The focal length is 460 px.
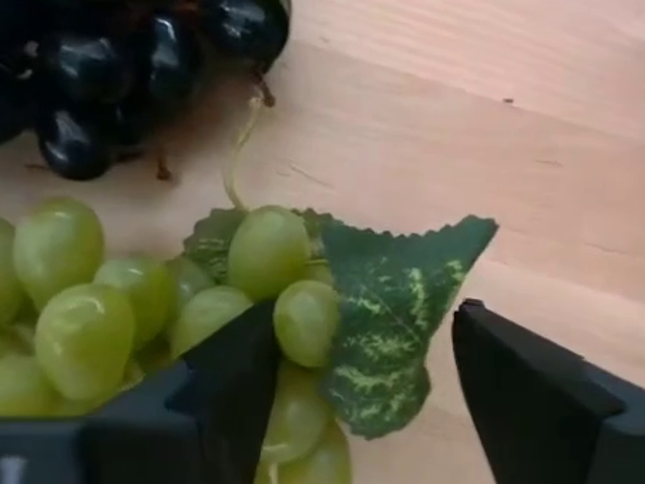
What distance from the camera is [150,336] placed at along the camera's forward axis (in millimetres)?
111

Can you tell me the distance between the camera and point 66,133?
0.111m

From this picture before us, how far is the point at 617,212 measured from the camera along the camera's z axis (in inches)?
5.58

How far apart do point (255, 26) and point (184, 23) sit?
1.8 cm

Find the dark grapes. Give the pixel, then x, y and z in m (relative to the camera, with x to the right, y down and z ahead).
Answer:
(60, 69), at (-0.060, -0.039, 0.104)

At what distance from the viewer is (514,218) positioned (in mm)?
141

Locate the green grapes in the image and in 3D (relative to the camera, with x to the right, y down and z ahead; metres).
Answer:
(101, 318), at (-0.046, 0.016, 0.095)

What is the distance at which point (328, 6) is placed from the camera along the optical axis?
0.143m

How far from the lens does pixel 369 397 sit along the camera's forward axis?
0.098 metres

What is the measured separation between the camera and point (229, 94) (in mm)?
142

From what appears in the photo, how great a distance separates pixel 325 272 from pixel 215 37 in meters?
0.067

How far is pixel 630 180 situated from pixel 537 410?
0.107 m

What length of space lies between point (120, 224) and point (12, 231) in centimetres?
3.0

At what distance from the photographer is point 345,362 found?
0.320ft

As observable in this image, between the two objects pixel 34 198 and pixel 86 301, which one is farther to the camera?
pixel 34 198

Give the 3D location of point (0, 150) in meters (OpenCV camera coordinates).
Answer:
(-0.099, -0.028, 0.141)

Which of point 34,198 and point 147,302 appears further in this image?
point 34,198

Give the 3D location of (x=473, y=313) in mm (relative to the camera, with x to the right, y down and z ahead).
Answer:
(31, 15, 94)
